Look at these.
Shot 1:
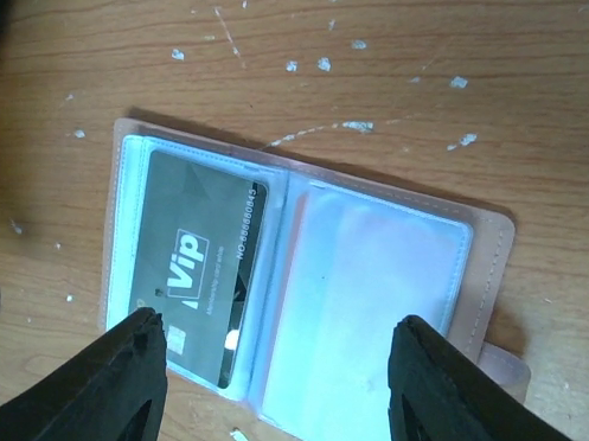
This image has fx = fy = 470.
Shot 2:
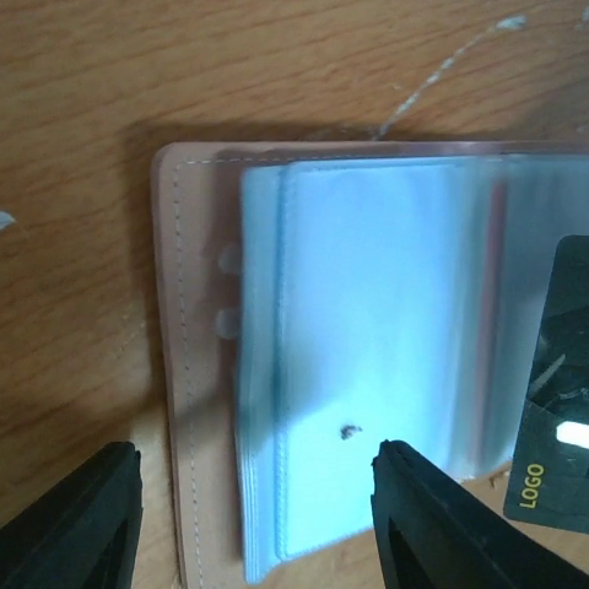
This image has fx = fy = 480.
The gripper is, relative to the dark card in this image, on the left.
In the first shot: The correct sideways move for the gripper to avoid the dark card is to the right.
